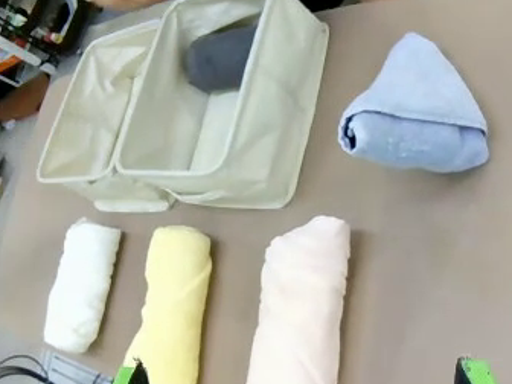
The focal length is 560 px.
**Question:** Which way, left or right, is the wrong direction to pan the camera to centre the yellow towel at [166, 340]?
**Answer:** right

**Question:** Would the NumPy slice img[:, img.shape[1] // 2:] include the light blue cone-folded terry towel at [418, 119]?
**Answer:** yes

